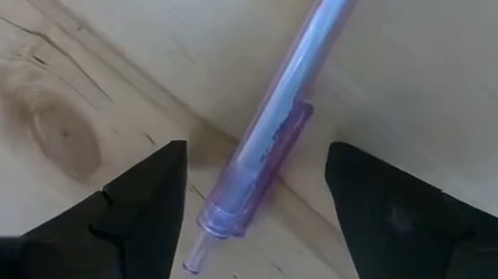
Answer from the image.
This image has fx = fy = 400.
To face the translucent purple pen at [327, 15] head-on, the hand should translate one centimetre to the right and four centimetres up.
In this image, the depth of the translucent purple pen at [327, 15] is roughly nine centimetres.
